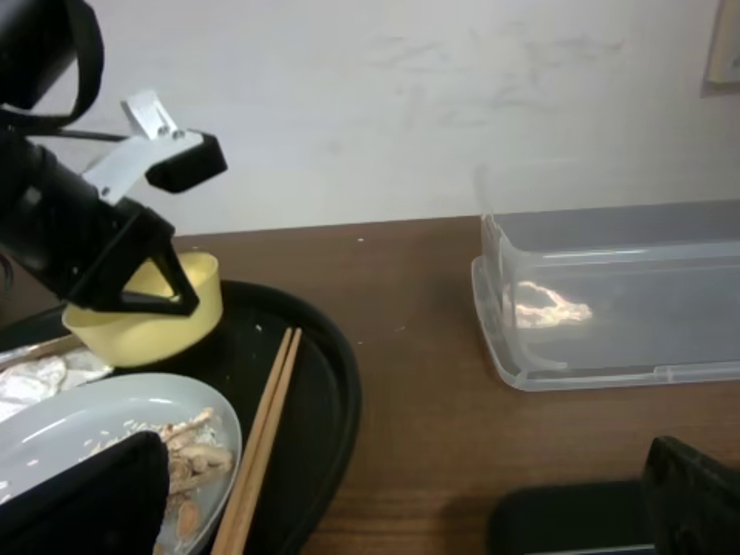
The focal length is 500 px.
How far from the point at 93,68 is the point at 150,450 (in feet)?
0.887

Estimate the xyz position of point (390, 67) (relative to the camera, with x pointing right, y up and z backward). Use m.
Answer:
(0.024, 0.229, -0.542)

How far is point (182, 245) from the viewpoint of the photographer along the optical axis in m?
0.627

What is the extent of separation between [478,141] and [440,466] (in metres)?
0.398

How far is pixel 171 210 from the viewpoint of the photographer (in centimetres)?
64.1

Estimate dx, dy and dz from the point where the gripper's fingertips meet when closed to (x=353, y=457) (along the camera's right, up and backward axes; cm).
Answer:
(-1.6, -7.7, -21.7)

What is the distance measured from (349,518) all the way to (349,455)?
34mm

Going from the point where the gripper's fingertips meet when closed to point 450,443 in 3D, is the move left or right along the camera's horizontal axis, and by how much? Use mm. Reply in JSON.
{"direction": "right", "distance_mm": 45}

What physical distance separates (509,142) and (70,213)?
1.492ft

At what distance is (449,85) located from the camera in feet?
1.794

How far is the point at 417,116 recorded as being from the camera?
1.858ft

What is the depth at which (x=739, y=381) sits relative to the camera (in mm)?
324

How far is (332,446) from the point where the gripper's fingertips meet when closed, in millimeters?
233

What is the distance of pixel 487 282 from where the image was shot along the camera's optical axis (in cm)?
41.0

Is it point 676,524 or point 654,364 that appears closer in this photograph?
point 676,524

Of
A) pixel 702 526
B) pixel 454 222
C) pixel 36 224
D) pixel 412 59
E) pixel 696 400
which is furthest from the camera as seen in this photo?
pixel 454 222

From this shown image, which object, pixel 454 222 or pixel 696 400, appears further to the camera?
pixel 454 222

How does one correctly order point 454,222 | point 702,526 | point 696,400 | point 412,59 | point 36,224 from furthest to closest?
point 454,222 → point 412,59 → point 696,400 → point 36,224 → point 702,526

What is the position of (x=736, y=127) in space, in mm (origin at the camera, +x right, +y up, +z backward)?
(424, 174, -547)

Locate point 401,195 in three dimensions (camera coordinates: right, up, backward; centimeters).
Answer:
(4.0, 10.1, -61.4)

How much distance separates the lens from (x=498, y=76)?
1.768 ft

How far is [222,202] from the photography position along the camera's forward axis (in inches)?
24.89

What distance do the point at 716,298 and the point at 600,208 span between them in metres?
0.295

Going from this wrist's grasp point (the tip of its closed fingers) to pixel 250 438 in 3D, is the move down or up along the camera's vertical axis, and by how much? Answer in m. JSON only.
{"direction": "down", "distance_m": 0.063}

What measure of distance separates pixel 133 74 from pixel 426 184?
1.142ft

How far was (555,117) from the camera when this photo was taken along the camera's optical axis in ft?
1.825

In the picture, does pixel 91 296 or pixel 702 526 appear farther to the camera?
pixel 91 296
